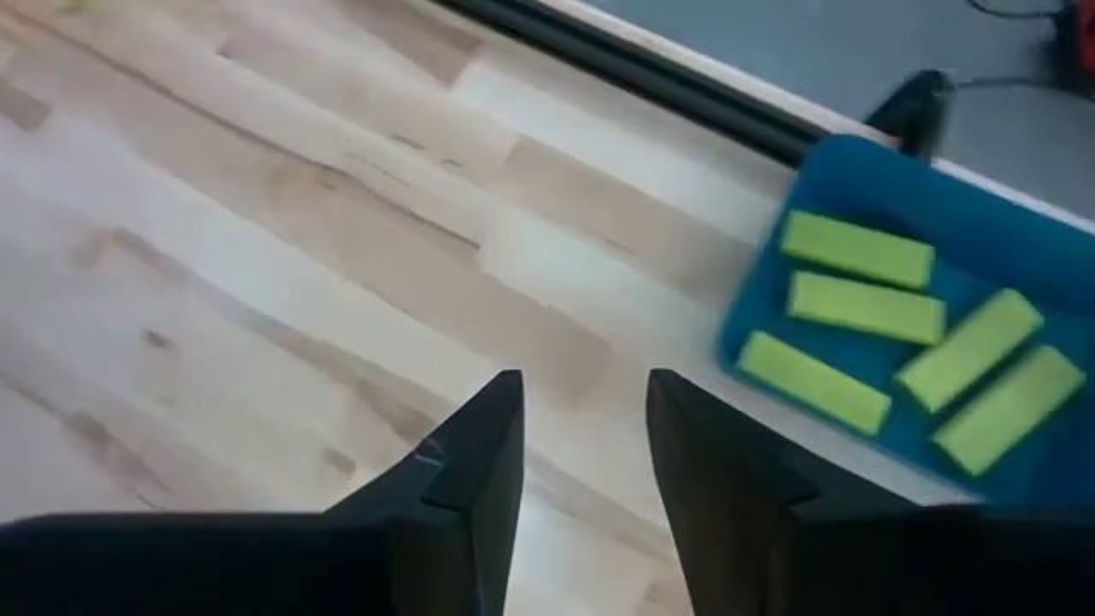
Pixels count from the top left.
Could you tell me how long the yellow-green block at (x=781, y=367) is in the real world?

~7.8 centimetres

distance from camera to the yellow-green block at (x=781, y=367)?

~29.4 centimetres

the yellow-green block at (x=781, y=367), width

~2.3 centimetres

